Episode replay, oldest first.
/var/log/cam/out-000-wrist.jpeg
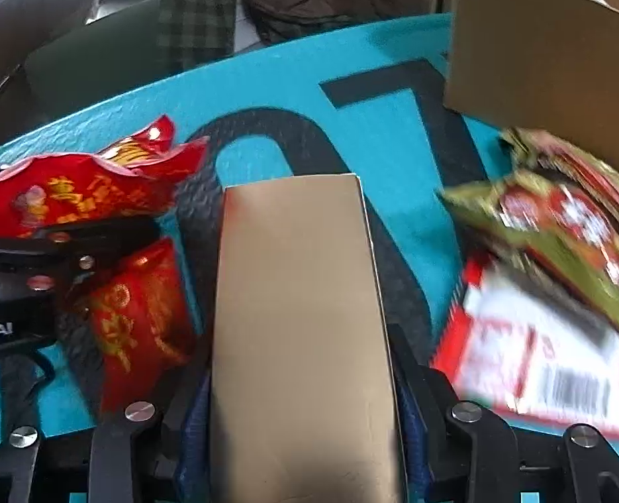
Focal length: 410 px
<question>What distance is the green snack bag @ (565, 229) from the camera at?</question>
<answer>Its depth is about 105 mm.</answer>
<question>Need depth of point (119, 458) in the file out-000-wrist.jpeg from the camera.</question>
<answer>The camera is 61 mm from point (119, 458) in the file out-000-wrist.jpeg.</answer>
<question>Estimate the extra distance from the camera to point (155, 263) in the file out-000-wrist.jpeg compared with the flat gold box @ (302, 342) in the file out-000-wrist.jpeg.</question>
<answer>33 mm farther.</answer>
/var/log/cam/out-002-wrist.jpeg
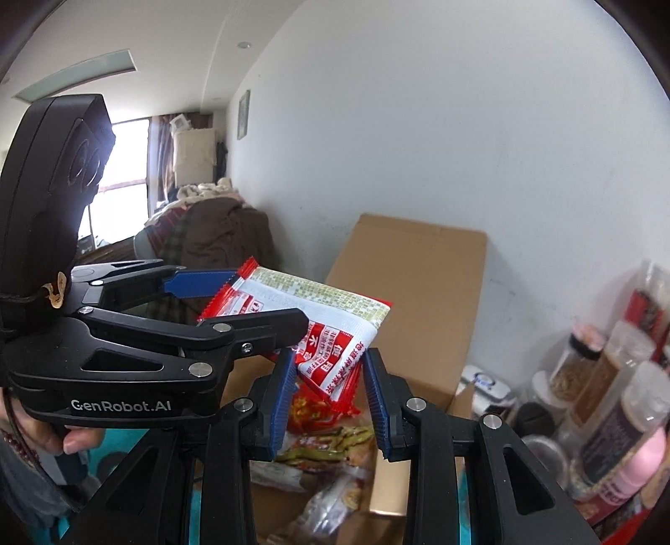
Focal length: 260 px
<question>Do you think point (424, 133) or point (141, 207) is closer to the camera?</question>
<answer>It's point (424, 133).</answer>
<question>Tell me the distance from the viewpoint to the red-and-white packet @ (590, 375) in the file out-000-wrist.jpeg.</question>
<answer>Roughly 109 mm from the viewpoint.</answer>
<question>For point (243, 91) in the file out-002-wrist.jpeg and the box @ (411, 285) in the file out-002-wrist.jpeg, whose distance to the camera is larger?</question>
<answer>The farther one is point (243, 91) in the file out-002-wrist.jpeg.</answer>
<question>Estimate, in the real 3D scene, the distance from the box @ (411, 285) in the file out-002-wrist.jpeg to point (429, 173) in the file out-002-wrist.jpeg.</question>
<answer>Close to 230 mm.</answer>
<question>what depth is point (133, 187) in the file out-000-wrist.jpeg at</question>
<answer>It's about 114 mm away.</answer>
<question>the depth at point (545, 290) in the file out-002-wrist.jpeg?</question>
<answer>It's about 273 mm away.</answer>
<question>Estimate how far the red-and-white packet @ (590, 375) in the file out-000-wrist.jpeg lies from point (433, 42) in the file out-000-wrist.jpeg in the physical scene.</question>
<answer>I'd say 221 mm.</answer>
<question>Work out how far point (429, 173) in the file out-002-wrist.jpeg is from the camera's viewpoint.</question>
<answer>Around 421 mm.</answer>
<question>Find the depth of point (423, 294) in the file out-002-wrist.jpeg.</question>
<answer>That's 337 mm.</answer>
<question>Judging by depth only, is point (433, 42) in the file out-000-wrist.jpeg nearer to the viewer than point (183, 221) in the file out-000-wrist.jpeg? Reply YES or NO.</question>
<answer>NO</answer>
